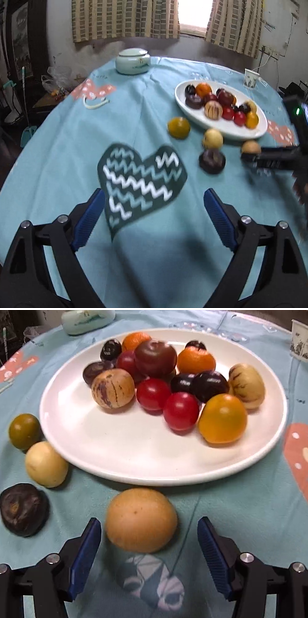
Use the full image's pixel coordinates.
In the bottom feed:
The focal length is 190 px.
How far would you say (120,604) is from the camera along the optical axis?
3.93 inches

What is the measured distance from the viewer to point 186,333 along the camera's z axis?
232mm

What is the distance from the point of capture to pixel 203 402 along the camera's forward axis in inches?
5.82

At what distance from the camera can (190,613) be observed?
3.70 inches

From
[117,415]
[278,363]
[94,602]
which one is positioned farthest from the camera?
[278,363]

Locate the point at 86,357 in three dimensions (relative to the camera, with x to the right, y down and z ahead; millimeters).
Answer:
(-91, -146, 218)

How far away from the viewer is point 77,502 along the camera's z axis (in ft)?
0.460

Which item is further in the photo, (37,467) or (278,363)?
(278,363)

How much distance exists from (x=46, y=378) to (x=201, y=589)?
12.87 inches

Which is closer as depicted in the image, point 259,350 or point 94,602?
point 94,602

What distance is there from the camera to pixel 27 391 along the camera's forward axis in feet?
0.757

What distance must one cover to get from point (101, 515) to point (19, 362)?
1.369 ft

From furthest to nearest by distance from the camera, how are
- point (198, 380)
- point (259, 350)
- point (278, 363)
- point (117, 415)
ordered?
point (259, 350)
point (278, 363)
point (117, 415)
point (198, 380)

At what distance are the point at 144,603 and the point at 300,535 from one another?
13.0cm

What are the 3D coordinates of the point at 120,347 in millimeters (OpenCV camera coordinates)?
(-43, -151, 210)

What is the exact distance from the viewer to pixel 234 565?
7.0 centimetres

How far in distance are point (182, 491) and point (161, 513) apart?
0.035m

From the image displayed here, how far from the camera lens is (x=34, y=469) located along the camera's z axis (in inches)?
4.92

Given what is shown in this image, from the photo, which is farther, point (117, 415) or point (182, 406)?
point (117, 415)

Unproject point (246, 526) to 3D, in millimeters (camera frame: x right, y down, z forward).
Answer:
(67, 44, 121)

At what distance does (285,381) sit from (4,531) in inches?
15.50

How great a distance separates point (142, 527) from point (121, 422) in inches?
4.17

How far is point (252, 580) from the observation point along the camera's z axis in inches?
2.26
